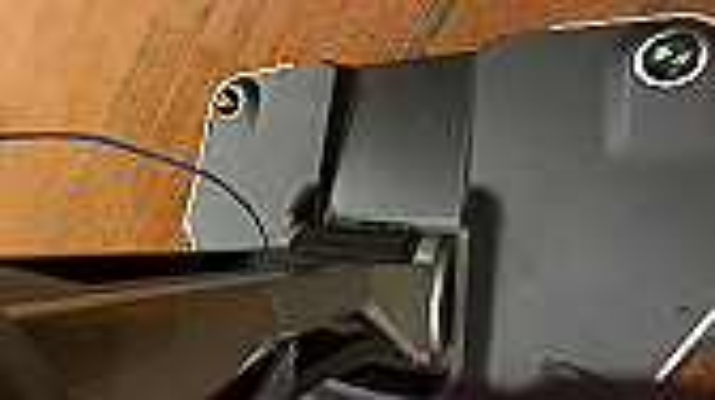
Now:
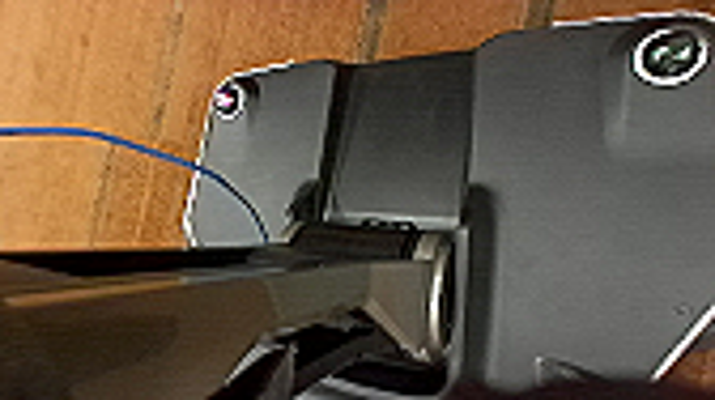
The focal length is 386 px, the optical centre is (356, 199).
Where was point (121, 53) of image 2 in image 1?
out of view
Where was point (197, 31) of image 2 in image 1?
out of view
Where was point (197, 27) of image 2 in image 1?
out of view
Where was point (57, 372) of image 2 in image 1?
on the gripper
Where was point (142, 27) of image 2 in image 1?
out of view
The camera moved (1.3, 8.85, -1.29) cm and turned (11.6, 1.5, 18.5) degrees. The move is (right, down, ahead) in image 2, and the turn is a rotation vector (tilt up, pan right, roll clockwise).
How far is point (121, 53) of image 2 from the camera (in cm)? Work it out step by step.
In image 1: out of view, so can't triangulate
Depth by eye ≈ 121.1 cm
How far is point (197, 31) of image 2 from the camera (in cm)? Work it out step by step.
In image 1: out of view, so can't triangulate
Depth by eye ≈ 105.7 cm
